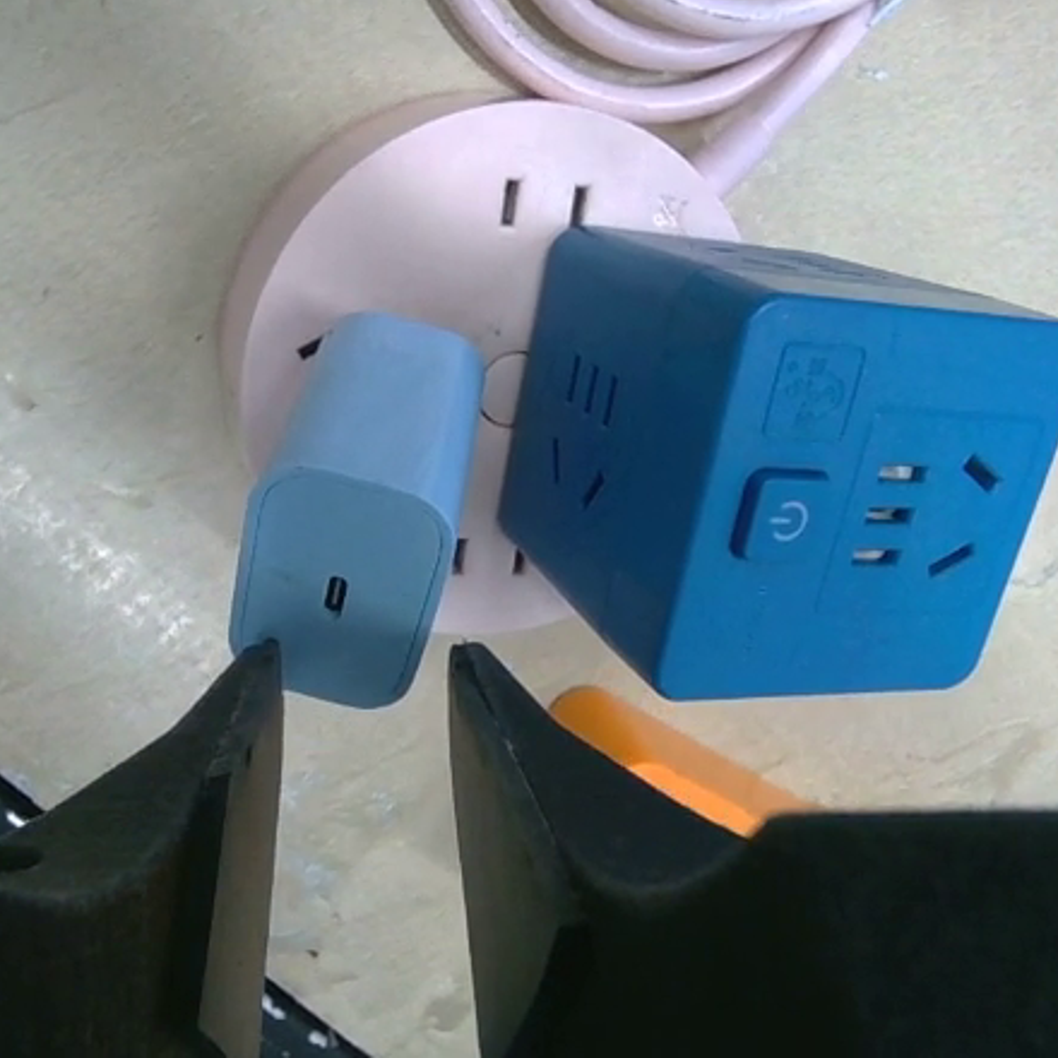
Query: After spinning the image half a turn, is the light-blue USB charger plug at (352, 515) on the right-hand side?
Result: yes
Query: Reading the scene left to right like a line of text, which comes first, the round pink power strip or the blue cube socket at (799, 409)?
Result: the round pink power strip
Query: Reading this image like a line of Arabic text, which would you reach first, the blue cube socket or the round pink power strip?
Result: the blue cube socket
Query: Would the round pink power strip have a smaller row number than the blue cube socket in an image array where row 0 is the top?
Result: yes
